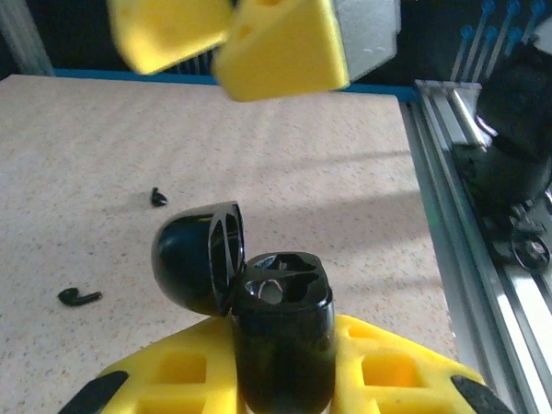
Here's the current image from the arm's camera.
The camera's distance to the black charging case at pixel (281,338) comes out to 2.4 in.
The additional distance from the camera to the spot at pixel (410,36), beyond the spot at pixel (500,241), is 9.6 in.
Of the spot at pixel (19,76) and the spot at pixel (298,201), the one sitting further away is the spot at pixel (19,76).
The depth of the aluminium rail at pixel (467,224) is 14.3 in.
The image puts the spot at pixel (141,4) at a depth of 5.1 in.
